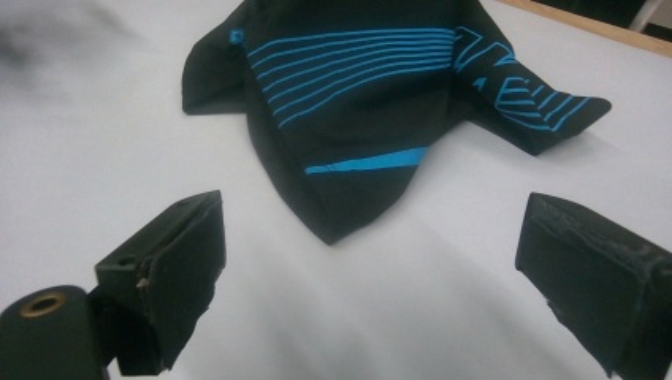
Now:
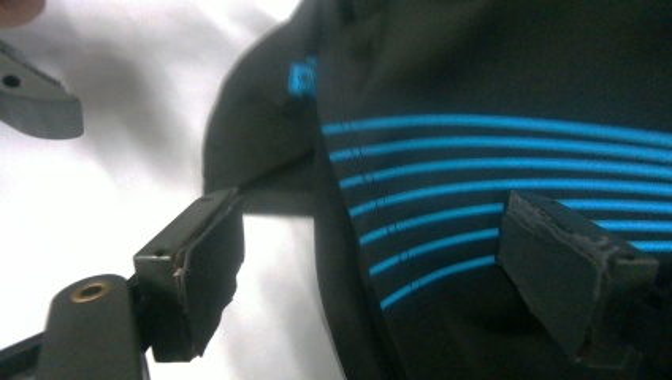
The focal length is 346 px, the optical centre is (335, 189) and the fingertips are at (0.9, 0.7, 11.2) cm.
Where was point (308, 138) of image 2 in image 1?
[241, 73]
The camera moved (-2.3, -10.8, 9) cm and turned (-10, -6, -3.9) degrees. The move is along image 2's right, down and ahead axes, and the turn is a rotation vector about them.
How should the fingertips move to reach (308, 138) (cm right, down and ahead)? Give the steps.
In image 1: (241, 73)
Lens distortion: small
Corrected for the turn = (241, 73) rotated by (10, 6, 3.9) degrees = (284, -1)
Parallax in y = -1 - 138 = -139 px
Pixels from centre = -1 - 189 = -190 px
Depth = (focal length * move down - pixels from centre * move ahead) / parallax = (346 * (-10.8) - (-190) * 9) / (-139) = (-3736.8 - (-1710)) / (-139) = -2026.8 / (-139) = 14.6 cm
Right of the camera = (x - centre x) * depth / focal length = (308 - 335) * 14.6 / 346 = -1.1 cm
Down from the camera = (y - centre y) * depth / focal length = (138 - 189) * 14.6 / 346 = -2.2 cm
Offset = (right, down, depth) - fingertips = (-1.1, -2.2, 14.6) - (0.9, 0.7, 11.2) = (-2.0, -2.9, 3.4) cm
Between the fingers? no
